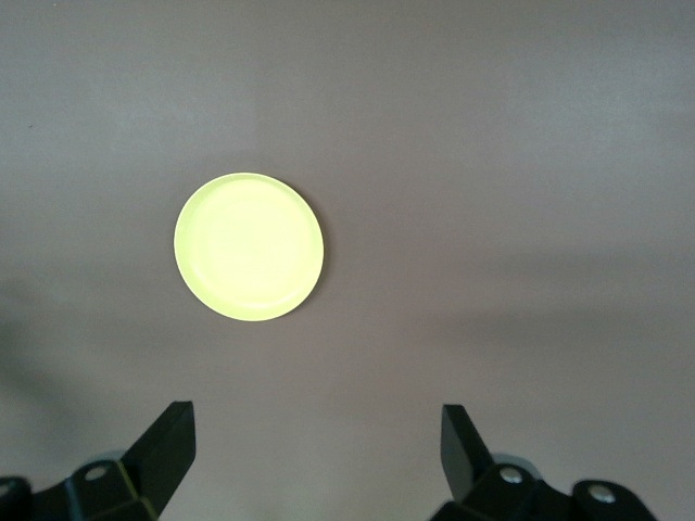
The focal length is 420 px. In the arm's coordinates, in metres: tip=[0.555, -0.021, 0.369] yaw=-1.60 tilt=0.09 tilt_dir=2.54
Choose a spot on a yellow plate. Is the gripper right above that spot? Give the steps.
Yellow plate: pixel (247, 236)
Going straight down, the gripper lands at: (352, 254)
Gap right in the picture ~ -0.132 m
Gap up in the picture ~ 0.024 m
Picture right, in the arm's axes = (cos(yaw), sin(yaw)) = (cos(-1.60), sin(-1.60)) = (-0.029, -1.000)
Picture up, in the arm's axes = (-sin(yaw), cos(yaw)) = (1.000, -0.029)
Move = gap right * picture right + gap up * picture up = -0.132 * (-0.029, -1.000) + 0.024 * (1.000, -0.029) = (0.028, 0.131) m
New position = tip + move = (0.555, -0.021) + (0.028, 0.131) = (0.583, 0.110) m
Distance to move = sqrt(0.028**2 + 0.131**2) = 0.134 m
Lined up (within 0.02 m)? 0.134 >= 0.02, so no
